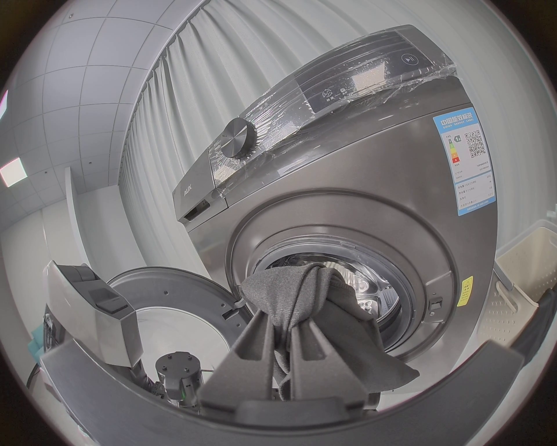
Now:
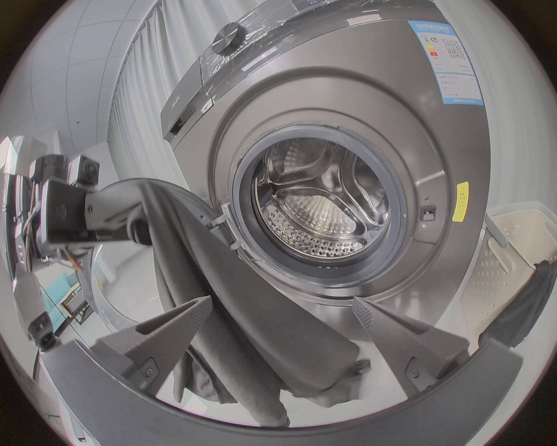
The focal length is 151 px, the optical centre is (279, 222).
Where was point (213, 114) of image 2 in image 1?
[228, 216]
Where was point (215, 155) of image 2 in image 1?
[232, 249]
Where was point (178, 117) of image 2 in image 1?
[192, 208]
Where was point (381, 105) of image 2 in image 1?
[396, 224]
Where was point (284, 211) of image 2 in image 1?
hidden
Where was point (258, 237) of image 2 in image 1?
hidden
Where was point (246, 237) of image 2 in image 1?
hidden
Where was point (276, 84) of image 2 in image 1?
[291, 199]
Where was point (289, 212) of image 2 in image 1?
hidden
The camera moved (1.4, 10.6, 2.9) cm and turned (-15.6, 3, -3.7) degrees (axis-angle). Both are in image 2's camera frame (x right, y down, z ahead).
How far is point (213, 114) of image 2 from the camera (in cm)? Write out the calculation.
In image 1: (228, 216)
Lens distortion: too large to triangulate
Estimated depth ~ 22.4 cm
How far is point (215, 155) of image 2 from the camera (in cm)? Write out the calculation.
In image 1: (232, 249)
Lens distortion: too large to triangulate
Estimated depth ~ 28.6 cm
